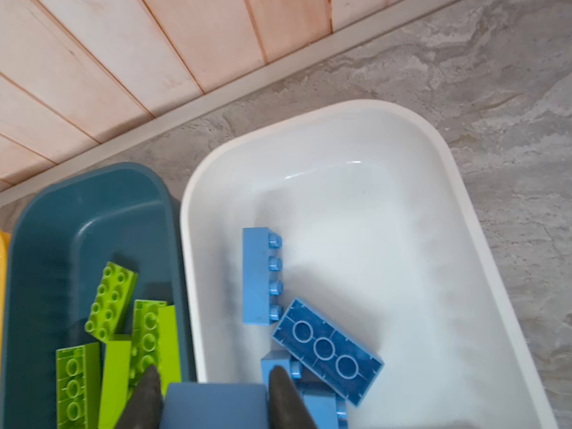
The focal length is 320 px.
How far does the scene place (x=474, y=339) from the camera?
0.713ft

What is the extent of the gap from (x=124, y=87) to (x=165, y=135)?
6.0 centimetres

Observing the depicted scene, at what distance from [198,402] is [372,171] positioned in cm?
21.3

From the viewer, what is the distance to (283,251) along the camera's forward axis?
26.2cm

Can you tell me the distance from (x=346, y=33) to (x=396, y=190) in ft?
0.49

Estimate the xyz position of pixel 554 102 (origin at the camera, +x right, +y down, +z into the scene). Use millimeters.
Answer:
(177, -72, 258)

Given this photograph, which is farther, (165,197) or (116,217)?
(116,217)

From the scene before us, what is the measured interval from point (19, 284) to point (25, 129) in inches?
6.62

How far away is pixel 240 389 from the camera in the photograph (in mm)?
88

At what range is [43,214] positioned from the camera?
0.25m

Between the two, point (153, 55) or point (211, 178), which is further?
point (153, 55)

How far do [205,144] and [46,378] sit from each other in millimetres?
241

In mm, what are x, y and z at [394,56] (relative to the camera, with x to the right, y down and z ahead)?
(86, -123, 284)

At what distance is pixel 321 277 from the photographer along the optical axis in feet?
0.84

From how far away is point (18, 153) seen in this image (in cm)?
32.1

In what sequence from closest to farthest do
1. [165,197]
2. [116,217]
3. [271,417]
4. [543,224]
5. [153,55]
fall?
[271,417]
[165,197]
[543,224]
[153,55]
[116,217]

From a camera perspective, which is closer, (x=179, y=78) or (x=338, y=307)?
(x=338, y=307)

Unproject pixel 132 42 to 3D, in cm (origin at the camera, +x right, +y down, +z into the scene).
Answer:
(-13.3, -14.0, 24.9)

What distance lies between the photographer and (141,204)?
289 millimetres

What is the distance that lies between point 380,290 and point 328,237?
1.94 inches

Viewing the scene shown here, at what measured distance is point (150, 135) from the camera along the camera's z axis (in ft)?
1.05

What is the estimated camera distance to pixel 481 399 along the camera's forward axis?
222 millimetres

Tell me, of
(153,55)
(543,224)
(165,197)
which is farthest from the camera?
(153,55)
